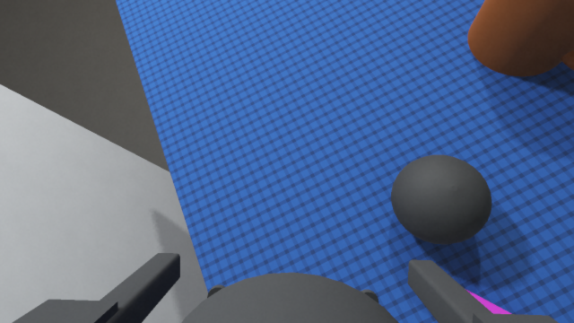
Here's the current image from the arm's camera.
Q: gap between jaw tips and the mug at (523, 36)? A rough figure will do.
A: 26 cm
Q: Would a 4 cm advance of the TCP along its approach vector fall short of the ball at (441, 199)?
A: yes
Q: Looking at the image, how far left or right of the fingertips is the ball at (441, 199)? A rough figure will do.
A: right: 10 cm
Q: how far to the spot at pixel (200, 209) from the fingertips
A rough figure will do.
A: 18 cm
